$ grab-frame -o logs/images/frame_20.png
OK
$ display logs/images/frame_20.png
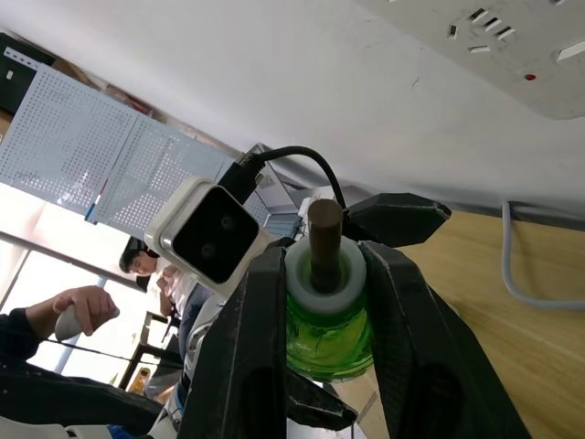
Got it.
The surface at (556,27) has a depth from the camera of 5 inches.
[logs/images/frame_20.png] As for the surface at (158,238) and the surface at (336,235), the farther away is the surface at (158,238).
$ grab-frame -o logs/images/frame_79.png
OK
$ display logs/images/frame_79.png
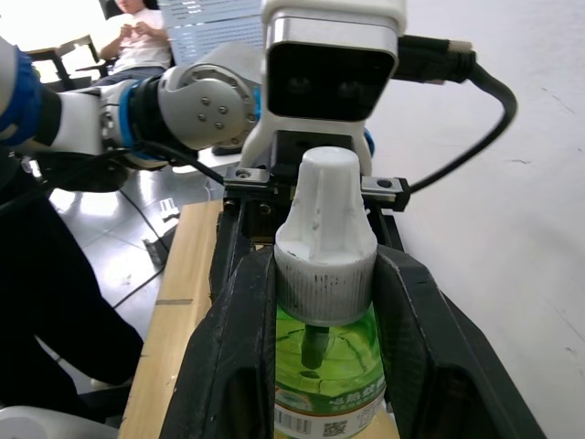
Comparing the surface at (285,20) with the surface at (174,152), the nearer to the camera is the surface at (285,20).
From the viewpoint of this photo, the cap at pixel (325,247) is 3 inches away.
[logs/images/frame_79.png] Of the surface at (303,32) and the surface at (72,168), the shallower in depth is the surface at (303,32).
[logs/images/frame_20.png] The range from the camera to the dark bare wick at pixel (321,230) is 3 inches.
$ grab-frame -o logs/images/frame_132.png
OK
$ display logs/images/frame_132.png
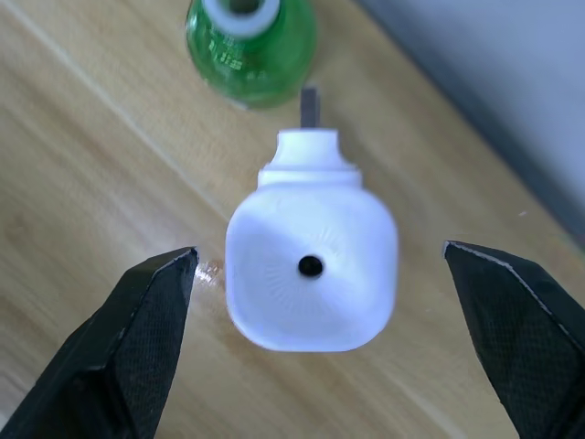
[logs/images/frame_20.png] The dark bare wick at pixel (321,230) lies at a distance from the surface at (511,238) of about 14 inches.
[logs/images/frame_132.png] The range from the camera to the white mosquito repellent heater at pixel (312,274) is 4 inches.
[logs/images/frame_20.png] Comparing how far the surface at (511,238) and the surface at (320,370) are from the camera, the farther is the surface at (511,238).
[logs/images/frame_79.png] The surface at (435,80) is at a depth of 5 inches.
